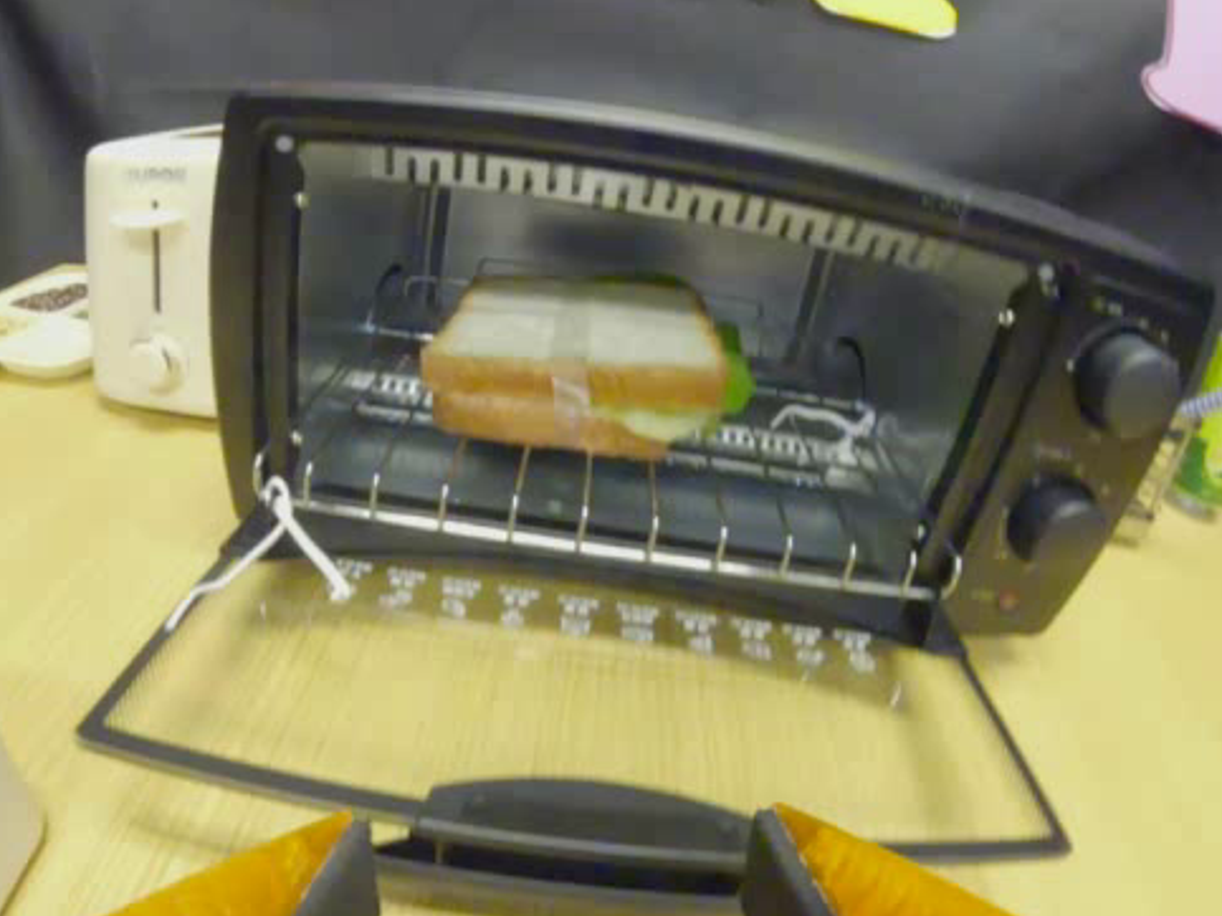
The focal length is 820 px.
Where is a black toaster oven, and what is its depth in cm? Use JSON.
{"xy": [965, 337], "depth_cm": 25.5}
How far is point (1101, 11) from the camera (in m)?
0.52
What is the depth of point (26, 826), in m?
0.15
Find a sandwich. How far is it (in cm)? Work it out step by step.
Location: (570, 363)
Edge pixels: (421, 368), (745, 368)
Size in the image = 745 - 421 = 324 px
Real size ~ 10.5 cm
Distance = focal length * real size / size in the image = 820 * 10.5 / 324 = 26.6 cm
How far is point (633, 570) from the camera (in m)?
0.29
